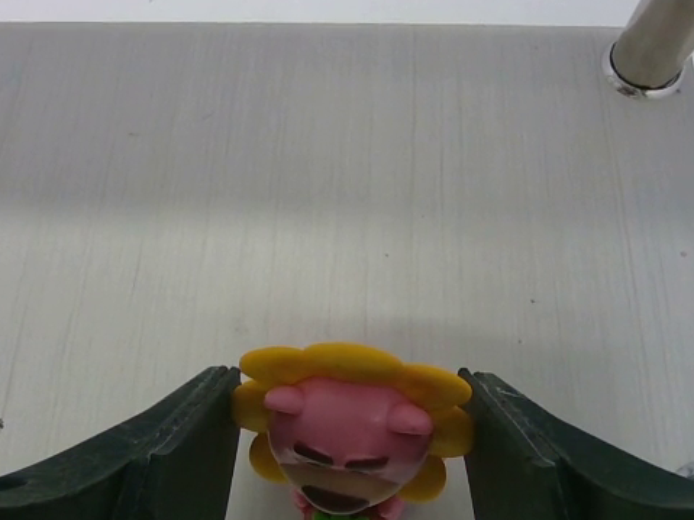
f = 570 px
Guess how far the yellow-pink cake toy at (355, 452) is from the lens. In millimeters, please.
Roughly 111mm from the viewpoint.

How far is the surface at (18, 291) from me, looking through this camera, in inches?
7.4in or so.

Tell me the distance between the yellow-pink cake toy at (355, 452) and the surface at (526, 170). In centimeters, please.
Best guess: 13.0cm.

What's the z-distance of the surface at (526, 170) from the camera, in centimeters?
Looks like 20.2cm.

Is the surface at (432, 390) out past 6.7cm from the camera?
Yes

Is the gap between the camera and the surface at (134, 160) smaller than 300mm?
Yes

